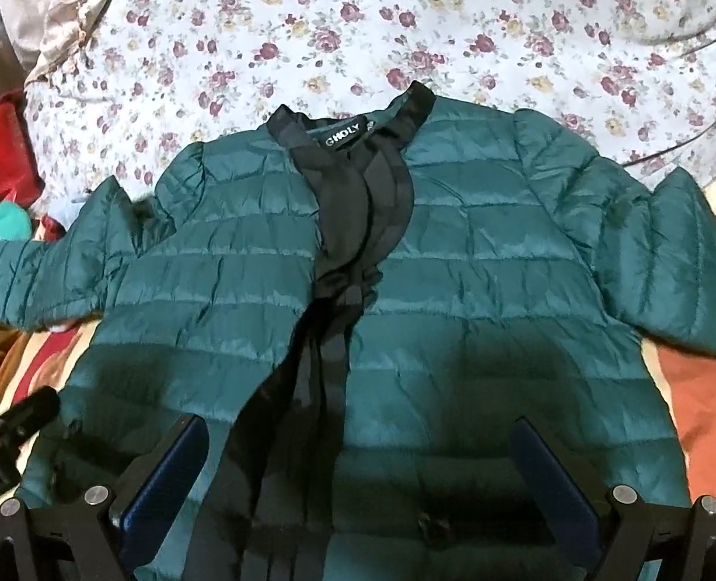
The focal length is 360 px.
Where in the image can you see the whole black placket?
(345, 275)

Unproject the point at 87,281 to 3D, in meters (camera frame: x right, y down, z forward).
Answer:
(-0.275, -0.015, 0.292)

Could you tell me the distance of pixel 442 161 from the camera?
0.31 metres

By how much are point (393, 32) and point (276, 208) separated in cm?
25.0

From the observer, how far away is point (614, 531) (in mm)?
48

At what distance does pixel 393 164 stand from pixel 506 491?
273mm

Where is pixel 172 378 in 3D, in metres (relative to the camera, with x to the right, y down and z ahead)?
(-0.128, 0.059, 0.219)

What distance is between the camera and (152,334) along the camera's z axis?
252mm

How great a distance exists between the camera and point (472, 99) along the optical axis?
0.34m

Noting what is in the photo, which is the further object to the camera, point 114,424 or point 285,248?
point 285,248

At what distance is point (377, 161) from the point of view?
0.31 meters

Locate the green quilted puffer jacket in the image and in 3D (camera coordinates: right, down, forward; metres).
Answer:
(468, 298), at (0.074, 0.005, 0.235)

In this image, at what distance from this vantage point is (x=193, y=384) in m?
0.21

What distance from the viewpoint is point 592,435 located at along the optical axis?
0.15m

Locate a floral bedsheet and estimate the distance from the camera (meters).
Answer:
[409,7], 0.320 meters

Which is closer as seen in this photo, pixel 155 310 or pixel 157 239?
pixel 155 310

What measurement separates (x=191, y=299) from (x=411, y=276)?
0.583ft

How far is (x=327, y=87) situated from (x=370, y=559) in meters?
0.44

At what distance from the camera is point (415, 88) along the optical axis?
32.1cm

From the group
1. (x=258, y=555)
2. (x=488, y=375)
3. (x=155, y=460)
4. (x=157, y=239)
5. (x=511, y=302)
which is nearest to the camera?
(x=155, y=460)
